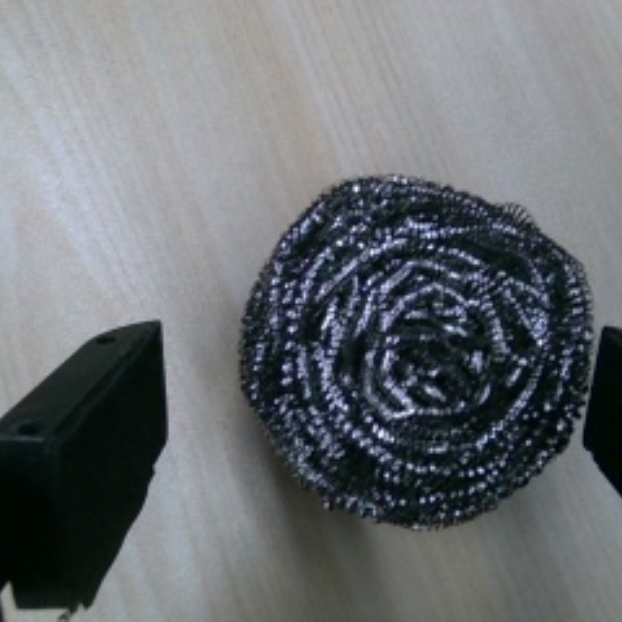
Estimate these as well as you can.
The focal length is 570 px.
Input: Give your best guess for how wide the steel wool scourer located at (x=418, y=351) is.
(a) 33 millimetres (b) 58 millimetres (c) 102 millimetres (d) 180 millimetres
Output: (b)
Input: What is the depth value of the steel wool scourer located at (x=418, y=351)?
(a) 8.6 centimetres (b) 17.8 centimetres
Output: (a)
